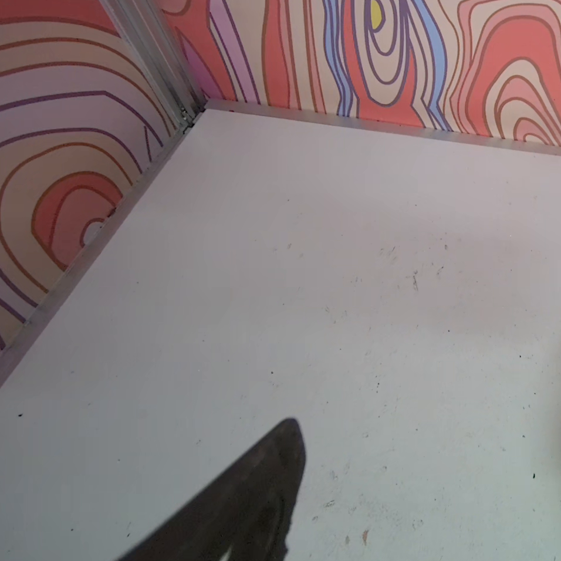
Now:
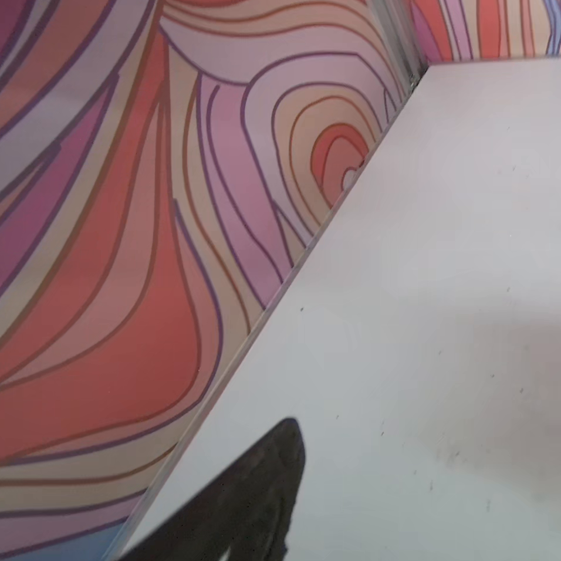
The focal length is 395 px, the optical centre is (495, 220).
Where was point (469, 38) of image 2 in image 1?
[254, 84]
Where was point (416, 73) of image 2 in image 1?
[189, 109]
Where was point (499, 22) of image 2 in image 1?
[287, 79]
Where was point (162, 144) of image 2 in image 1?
out of view
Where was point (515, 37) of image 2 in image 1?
[305, 94]
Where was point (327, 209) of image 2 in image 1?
[58, 271]
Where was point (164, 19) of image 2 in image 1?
out of view
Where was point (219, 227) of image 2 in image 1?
out of view
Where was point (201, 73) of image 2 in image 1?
out of view
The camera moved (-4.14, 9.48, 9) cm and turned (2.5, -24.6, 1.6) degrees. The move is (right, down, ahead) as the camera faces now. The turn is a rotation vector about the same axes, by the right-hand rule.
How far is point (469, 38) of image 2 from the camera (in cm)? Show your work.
Same point in image 1: (254, 84)
Lens distortion: small, but non-square pixels can throw off triangulation
Estimated depth ~ 54.3 cm
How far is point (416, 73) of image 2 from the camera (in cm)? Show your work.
Same point in image 1: (189, 109)
Lens distortion: small, but non-square pixels can throw off triangulation
Estimated depth ~ 58.0 cm
